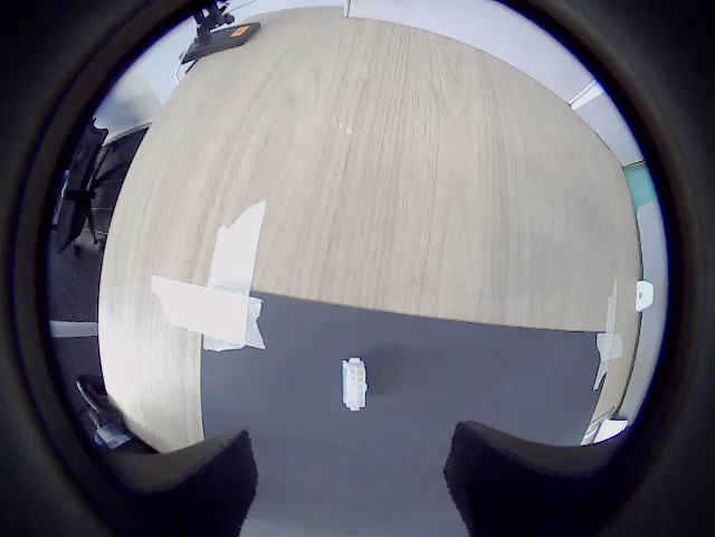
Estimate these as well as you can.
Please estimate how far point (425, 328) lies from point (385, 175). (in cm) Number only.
10.0
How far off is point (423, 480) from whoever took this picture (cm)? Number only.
17.4
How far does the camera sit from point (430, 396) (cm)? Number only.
18.3
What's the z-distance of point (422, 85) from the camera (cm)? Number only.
21.0
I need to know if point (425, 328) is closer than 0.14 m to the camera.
no
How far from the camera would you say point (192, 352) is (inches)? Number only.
6.7
